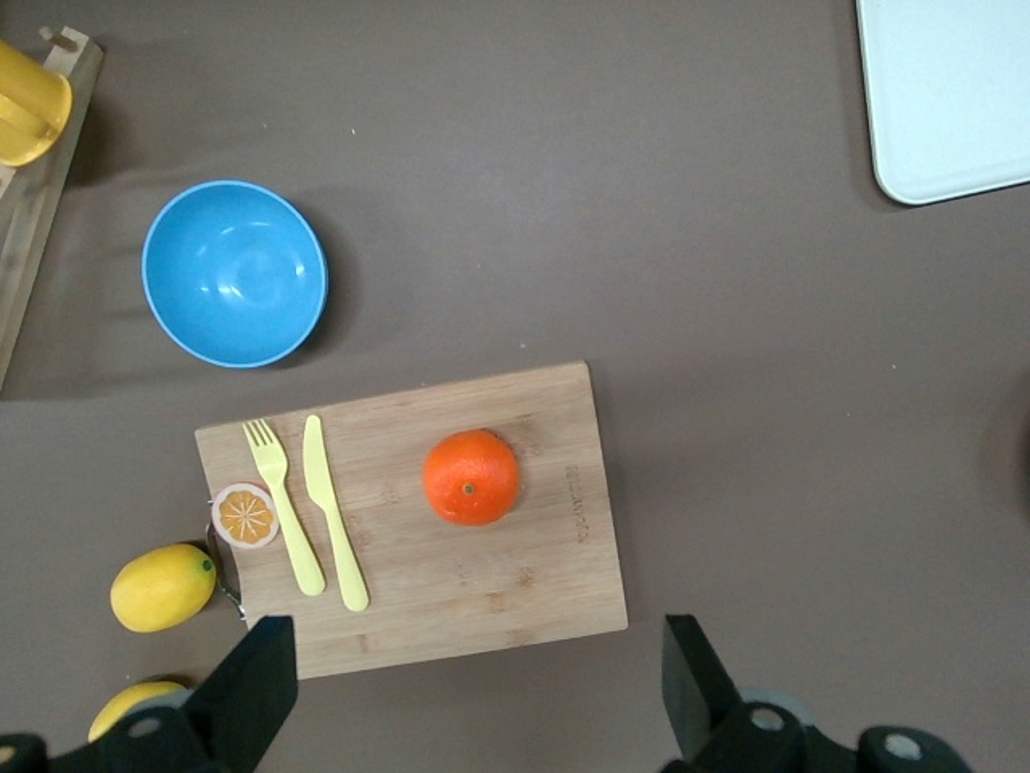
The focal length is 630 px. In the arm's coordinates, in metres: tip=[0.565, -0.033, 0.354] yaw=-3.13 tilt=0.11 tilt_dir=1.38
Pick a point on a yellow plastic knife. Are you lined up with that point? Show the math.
Yellow plastic knife: pixel (316, 462)
Where the gripper would land: (517, 383)
Gap right in the image ≈ -0.169 m
Gap up in the image ≈ -0.062 m
Image right, in the arm's axes = (cos(yaw), sin(yaw)) = (cos(-3.13), sin(-3.13)) = (-1.000, -0.012)
Image up, in the arm's axes = (-sin(yaw), cos(yaw)) = (0.012, -1.000)
Move = gap right * image right + gap up * image up = -0.169 * (-1.000, -0.012) + (-0.062) * (0.012, -1.000) = (0.168, 0.064) m
New position = tip + move = (0.565, -0.033) + (0.168, 0.064) = (0.733, 0.031) m
Length of the move = sqrt(0.168^2 + 0.064^2) = 0.180 m
Lined up (within 0.02 m)? 0.180 >= 0.02, so no
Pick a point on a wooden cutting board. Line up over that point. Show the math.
Wooden cutting board: pixel (531, 578)
Where the gripper would land: (517, 383)
Gap right in the image ≈ 0.008 m
Gap up in the image ≈ -0.172 m
Image right, in the arm's axes = (cos(yaw), sin(yaw)) = (cos(-3.13), sin(-3.13)) = (-1.000, -0.012)
Image up, in the arm's axes = (-sin(yaw), cos(yaw)) = (0.012, -1.000)
Move = gap right * image right + gap up * image up = 0.008 * (-1.000, -0.012) + (-0.172) * (0.012, -1.000) = (-0.010, 0.172) m
New position = tip + move = (0.565, -0.033) + (-0.010, 0.172) = (0.555, 0.139) m
Length of the move = sqrt((-0.010)^2 + 0.172^2) = 0.172 m
Lined up to begin with (within 0.02 m)? 0.172 >= 0.02, so no
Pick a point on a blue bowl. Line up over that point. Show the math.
Blue bowl: pixel (234, 261)
Where the gripper would land: (517, 383)
Gap right in the image ≈ -0.224 m
Gap up in the image ≈ 0.104 m
Image right, in the arm's axes = (cos(yaw), sin(yaw)) = (cos(-3.13), sin(-3.13)) = (-1.000, -0.012)
Image up, in the arm's axes = (-sin(yaw), cos(yaw)) = (0.012, -1.000)
Move = gap right * image right + gap up * image up = -0.224 * (-1.000, -0.012) + 0.104 * (0.012, -1.000) = (0.225, -0.101) m
New position = tip + move = (0.565, -0.033) + (0.225, -0.101) = (0.790, -0.134) m
Length of the move = sqrt(0.225^2 + (-0.101)^2) = 0.247 m
Lined up to begin with (within 0.02 m)? 0.247 >= 0.02, so no
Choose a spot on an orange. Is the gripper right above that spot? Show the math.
Orange: pixel (470, 471)
Where the gripper would land: (517, 383)
Gap right in the image ≈ -0.035 m
Gap up in the image ≈ -0.057 m
Image right, in the arm's axes = (cos(yaw), sin(yaw)) = (cos(-3.13), sin(-3.13)) = (-1.000, -0.012)
Image up, in the arm's axes = (-sin(yaw), cos(yaw)) = (0.012, -1.000)
Move = gap right * image right + gap up * image up = -0.035 * (-1.000, -0.012) + (-0.057) * (0.012, -1.000) = (0.034, 0.057) m
New position = tip + move = (0.565, -0.033) + (0.034, 0.057) = (0.599, 0.024) m
Length of the move = sqrt(0.034^2 + 0.057^2) = 0.066 m
Lined up (within 0.02 m)? 0.066 >= 0.02, so no
